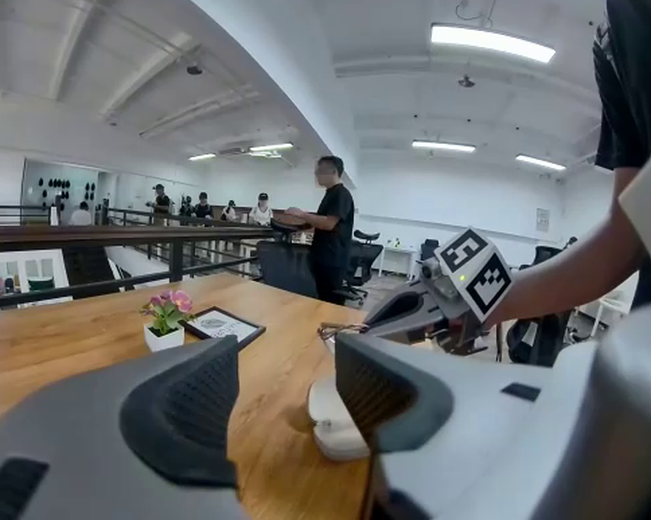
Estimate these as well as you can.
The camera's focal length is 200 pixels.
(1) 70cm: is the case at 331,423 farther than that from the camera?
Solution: nope
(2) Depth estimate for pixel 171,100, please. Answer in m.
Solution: Maybe 2.649m.
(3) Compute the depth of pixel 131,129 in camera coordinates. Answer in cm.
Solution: Estimated at 333.5cm.
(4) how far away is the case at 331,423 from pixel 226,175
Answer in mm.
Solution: About 6265mm.
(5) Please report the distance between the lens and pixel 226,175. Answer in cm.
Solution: Maybe 513.5cm.
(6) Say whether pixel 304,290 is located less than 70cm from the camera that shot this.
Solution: nope
